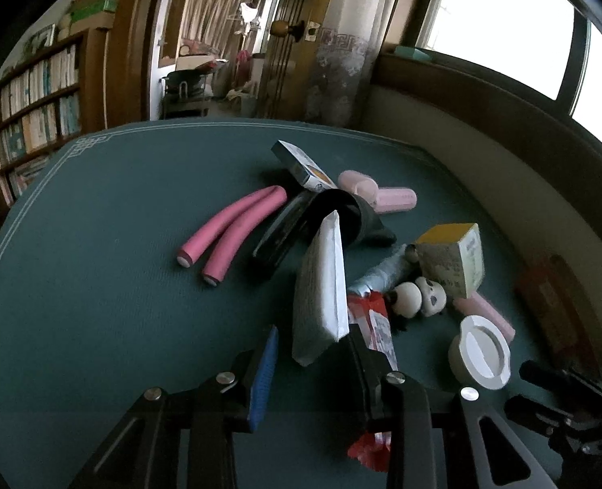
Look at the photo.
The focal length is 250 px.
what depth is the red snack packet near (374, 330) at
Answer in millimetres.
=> 134 mm.
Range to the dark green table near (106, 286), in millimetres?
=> 138 mm.
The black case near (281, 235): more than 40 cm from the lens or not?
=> Nope.
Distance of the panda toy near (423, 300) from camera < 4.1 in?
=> Nope.
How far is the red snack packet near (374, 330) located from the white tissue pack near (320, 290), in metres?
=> 0.047 m.
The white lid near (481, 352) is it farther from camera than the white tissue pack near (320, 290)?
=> Yep.
